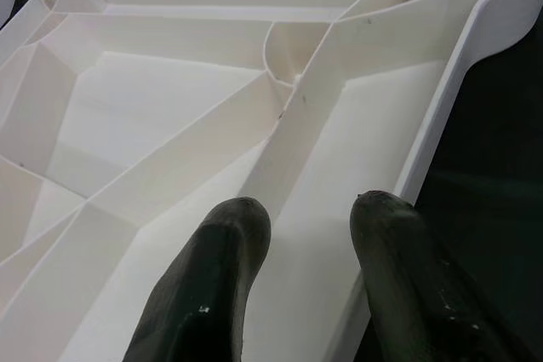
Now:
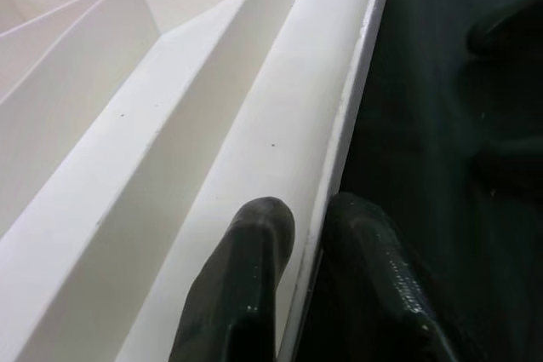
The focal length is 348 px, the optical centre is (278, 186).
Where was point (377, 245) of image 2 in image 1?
on the gripper
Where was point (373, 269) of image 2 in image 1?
on the gripper
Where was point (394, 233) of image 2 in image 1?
on the gripper
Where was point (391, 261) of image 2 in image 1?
on the gripper
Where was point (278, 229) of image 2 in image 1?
on the gripper
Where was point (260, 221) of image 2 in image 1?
on the gripper
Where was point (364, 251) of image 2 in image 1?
on the gripper
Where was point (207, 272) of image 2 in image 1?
on the gripper
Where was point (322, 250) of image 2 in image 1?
on the gripper
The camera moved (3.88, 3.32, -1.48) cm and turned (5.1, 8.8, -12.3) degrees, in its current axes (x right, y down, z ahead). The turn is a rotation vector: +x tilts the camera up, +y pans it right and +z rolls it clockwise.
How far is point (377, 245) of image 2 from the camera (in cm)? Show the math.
Match in image 1: it moves with the camera, so can't triangulate
Estimated depth: about 6.6 cm
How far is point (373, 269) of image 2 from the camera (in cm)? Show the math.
Match in image 1: it moves with the camera, so can't triangulate
Estimated depth: about 6.3 cm
